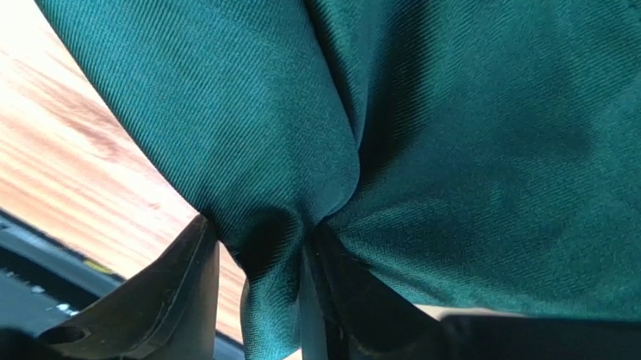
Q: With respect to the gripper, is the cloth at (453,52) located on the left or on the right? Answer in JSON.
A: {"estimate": "right"}
